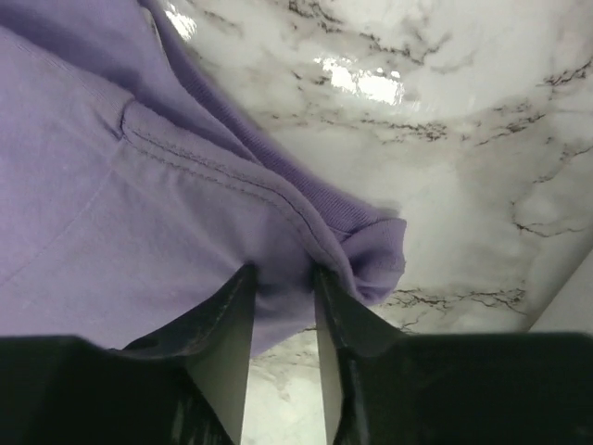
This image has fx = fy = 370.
How far does the camera sit from the cloth at pixel x=141, y=187 (centimeters)? Tell me briefly. -> Seen from the camera, the cloth at pixel x=141, y=187 lies at a depth of 13.2 centimeters.
Is it a move to the right to line the TCP up with the cloth at pixel x=141, y=187? (Y/N) -> N.
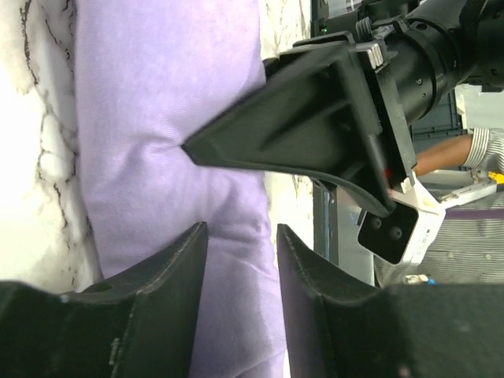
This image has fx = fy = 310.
How far does the camera sit from the cloth at pixel x=161, y=64 (centimeters)? Tell me briefly. -> Seen from the camera, the cloth at pixel x=161, y=64 lies at a depth of 11.5 centimeters.
Is it a move to the right to line the TCP up with the cloth at pixel x=161, y=64? (Y/N) -> N.
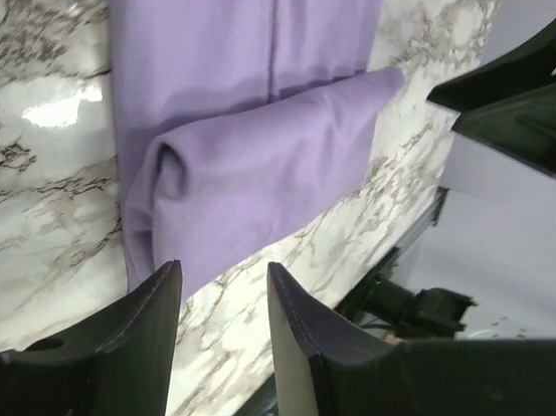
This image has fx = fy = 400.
How far does the camera sit from the cloth at pixel x=243, y=113 (centimeters)? Tell me briefly. -> Seen from the camera, the cloth at pixel x=243, y=113 lies at a depth of 19.8 centimeters.
